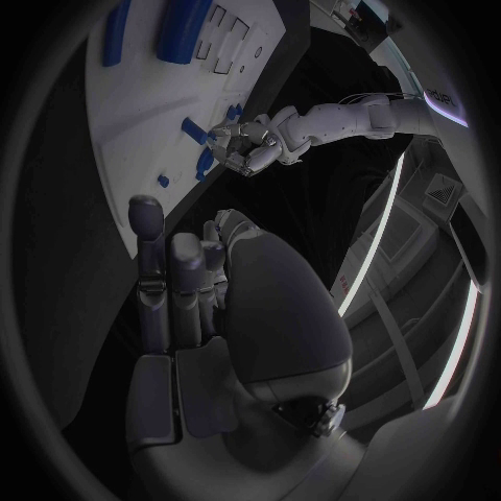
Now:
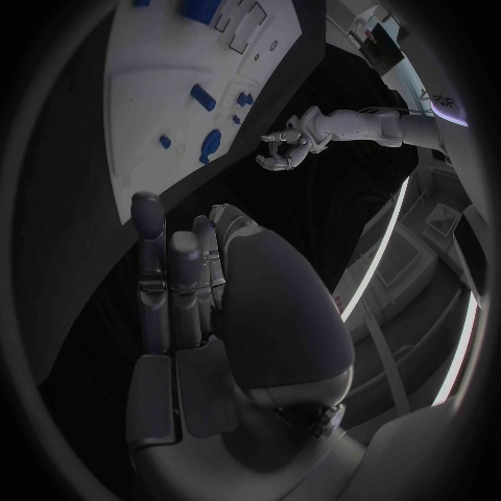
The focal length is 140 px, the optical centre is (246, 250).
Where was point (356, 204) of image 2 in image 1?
[353, 186]
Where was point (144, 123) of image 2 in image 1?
[142, 174]
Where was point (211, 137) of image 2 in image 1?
[204, 156]
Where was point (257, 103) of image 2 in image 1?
[245, 111]
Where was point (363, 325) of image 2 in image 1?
[370, 302]
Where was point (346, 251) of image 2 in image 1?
[346, 233]
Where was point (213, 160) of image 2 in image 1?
[208, 173]
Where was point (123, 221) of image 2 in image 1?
[133, 256]
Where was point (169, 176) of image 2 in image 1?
[170, 203]
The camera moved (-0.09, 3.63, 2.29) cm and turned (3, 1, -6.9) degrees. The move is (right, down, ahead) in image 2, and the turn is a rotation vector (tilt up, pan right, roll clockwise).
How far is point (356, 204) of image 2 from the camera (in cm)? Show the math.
Match in image 1: (353, 186)
Lens distortion: too large to triangulate
Estimated depth: about 90.5 cm
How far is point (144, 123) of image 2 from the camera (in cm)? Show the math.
Match in image 1: (142, 174)
Lens distortion: too large to triangulate
Estimated depth: about 11.2 cm
